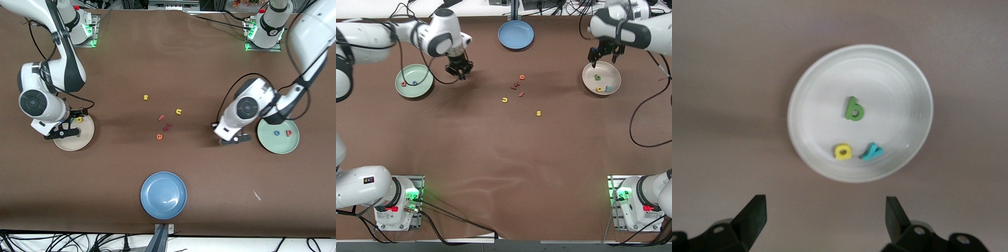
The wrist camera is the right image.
**Question:** The beige plate @ 911,78 — how wide is it in reality in inches? Leave out the unit.
**Answer:** 7.8

